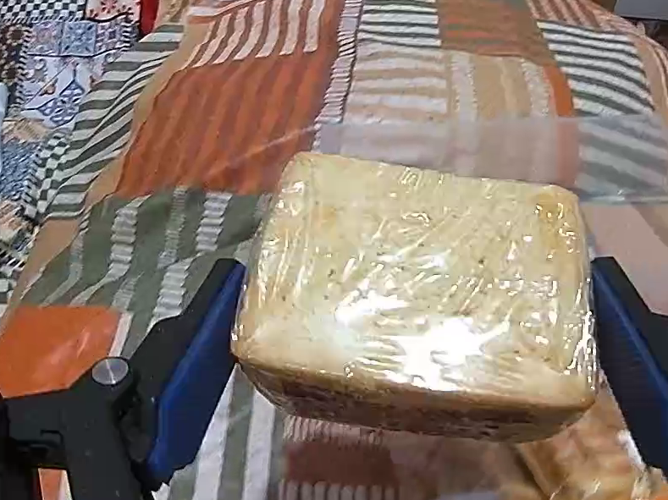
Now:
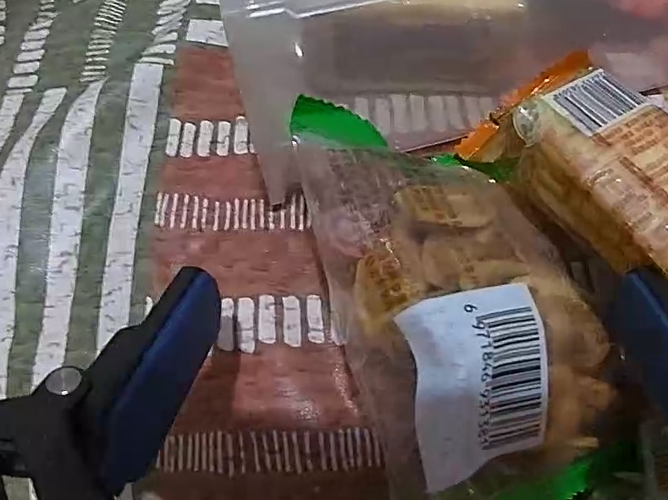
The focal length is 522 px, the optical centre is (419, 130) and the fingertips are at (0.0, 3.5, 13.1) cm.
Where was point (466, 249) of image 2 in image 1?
[475, 472]
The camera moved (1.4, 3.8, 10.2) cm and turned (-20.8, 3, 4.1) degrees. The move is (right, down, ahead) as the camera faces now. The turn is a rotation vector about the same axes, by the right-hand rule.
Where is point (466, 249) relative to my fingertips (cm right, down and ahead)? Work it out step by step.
Match in image 1: (475, 472)
Lens distortion: too large to triangulate
Estimated depth ~ 11.4 cm
Right of the camera = (x - centre x) * depth / focal length = (466 - 419) * 11.4 / 522 = 1.0 cm
Down from the camera = (y - centre y) * depth / focal length = (249 - 130) * 11.4 / 522 = 2.6 cm
Offset = (right, down, depth) - fingertips = (1.0, 2.6, 11.4) - (0.0, 3.5, 13.1) = (1.0, -0.9, -1.7) cm
Between the fingers? maybe
